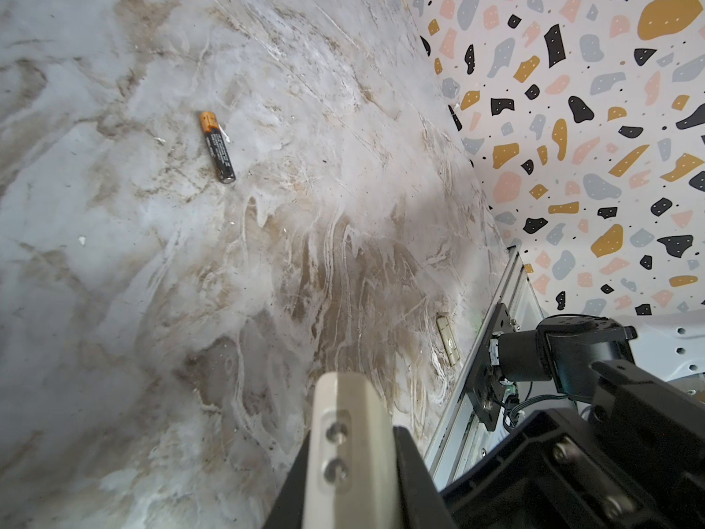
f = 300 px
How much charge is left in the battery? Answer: Can't tell from the photo
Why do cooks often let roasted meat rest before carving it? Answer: Resting helps the meat hold on to its juices when it is cut.
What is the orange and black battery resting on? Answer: The battery is lying on the marbled surface.
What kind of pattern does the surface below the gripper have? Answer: A grey, white and brown marbled pattern
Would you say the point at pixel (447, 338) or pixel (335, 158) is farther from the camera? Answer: The point at pixel (447, 338).
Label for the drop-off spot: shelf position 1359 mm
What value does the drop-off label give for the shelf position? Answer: 1359 mm
